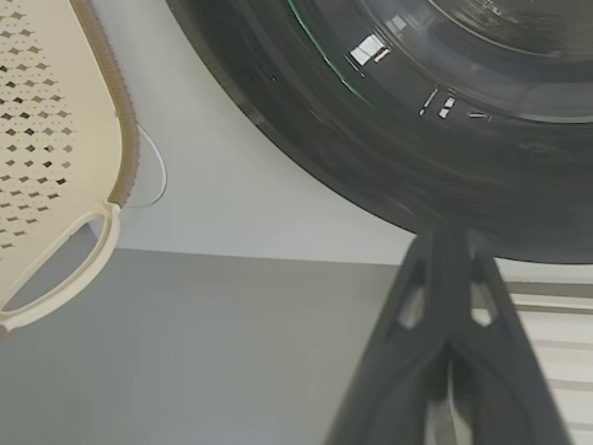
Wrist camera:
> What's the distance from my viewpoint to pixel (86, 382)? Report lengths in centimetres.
Depth: 66.3 centimetres.
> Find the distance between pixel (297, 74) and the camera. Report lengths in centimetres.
It's 37.2 centimetres away.
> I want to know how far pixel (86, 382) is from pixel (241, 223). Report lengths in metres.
0.249 metres
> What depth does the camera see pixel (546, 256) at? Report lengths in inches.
Approximately 14.9 inches.
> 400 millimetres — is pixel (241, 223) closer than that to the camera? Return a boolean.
false
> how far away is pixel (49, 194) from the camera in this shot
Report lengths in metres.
About 0.496 metres from the camera.
